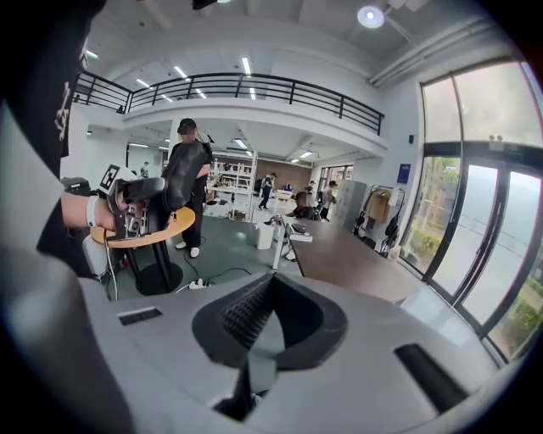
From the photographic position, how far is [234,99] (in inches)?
88.01

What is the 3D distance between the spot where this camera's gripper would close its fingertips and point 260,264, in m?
1.797

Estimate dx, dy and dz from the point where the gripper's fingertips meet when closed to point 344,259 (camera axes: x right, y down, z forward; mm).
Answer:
(506, 270, 697)

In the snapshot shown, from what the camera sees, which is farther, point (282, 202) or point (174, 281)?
point (282, 202)

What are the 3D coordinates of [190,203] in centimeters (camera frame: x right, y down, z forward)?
(-103.0, -12.3, 143.1)

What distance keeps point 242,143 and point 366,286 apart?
501.0cm

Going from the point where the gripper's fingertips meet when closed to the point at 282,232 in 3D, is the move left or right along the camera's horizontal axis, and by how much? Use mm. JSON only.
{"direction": "right", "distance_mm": 112}

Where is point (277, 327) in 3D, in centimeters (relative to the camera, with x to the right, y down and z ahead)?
(4.2, 110.2, 99.9)

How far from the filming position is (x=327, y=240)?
108.0cm

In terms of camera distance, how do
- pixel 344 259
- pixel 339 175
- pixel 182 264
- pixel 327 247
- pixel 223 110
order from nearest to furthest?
pixel 344 259 → pixel 327 247 → pixel 182 264 → pixel 223 110 → pixel 339 175

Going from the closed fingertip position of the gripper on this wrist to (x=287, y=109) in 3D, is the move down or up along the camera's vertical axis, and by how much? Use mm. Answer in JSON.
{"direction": "up", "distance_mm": 2301}

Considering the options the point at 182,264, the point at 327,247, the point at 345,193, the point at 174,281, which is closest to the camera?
the point at 327,247

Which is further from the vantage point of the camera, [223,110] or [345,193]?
[345,193]

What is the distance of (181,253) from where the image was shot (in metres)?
1.636

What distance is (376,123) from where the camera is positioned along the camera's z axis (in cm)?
253.1

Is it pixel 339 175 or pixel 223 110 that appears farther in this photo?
pixel 339 175

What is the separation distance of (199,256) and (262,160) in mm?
4806

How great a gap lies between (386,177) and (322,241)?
3.091 metres

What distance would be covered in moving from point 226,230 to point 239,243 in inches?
22.55

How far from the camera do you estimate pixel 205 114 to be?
2.388 metres

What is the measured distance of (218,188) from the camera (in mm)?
3017

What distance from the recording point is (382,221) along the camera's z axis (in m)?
2.563

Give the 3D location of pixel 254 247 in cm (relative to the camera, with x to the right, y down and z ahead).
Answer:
(-32.6, 59.0, 221.0)

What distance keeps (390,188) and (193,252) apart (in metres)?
4.043

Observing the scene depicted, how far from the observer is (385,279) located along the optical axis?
611mm

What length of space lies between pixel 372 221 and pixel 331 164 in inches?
141.36

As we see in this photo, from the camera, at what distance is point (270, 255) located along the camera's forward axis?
2034 millimetres
